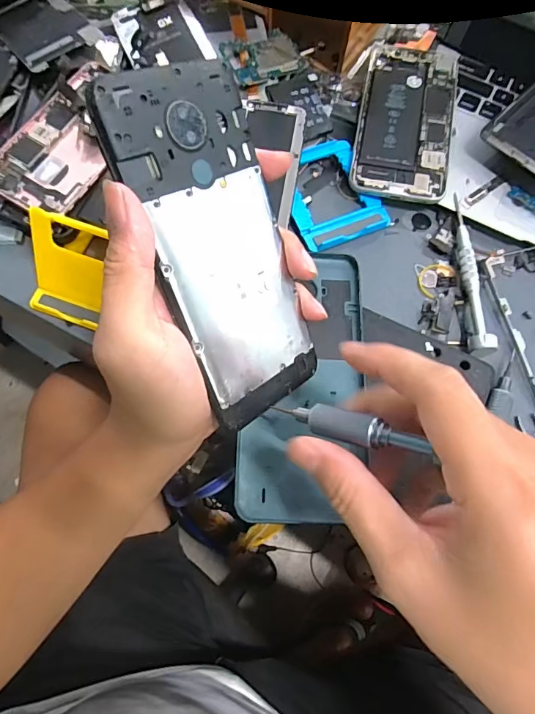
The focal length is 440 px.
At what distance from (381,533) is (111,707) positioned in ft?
0.932

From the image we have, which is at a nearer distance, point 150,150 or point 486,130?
point 150,150

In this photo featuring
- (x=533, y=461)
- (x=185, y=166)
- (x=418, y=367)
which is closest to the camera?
(x=533, y=461)

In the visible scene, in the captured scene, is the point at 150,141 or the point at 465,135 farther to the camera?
the point at 465,135

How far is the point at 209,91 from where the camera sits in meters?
0.206

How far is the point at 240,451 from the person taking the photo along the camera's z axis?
26.5 cm

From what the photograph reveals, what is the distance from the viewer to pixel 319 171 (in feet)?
1.194

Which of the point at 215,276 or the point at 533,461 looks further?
the point at 215,276

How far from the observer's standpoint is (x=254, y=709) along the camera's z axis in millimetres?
379

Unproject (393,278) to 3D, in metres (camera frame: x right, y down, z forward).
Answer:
(0.094, -0.059, 0.331)

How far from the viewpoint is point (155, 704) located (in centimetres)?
33.7

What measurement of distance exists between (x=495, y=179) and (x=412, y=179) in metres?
0.068

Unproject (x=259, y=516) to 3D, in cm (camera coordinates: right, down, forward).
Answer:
(-0.4, 9.0, 25.2)

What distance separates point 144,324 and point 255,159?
0.105 m

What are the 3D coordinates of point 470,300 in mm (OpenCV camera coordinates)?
(145, -40, 319)

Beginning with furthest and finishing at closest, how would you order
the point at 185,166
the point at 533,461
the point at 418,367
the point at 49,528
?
the point at 49,528
the point at 185,166
the point at 418,367
the point at 533,461

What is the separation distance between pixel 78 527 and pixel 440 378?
0.200 metres

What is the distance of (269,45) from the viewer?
1.242ft

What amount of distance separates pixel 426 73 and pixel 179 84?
27.7cm

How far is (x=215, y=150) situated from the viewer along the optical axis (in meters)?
0.212

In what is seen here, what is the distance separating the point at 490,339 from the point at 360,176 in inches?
6.20

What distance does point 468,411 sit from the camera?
0.539 feet

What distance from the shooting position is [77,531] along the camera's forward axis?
0.240 metres
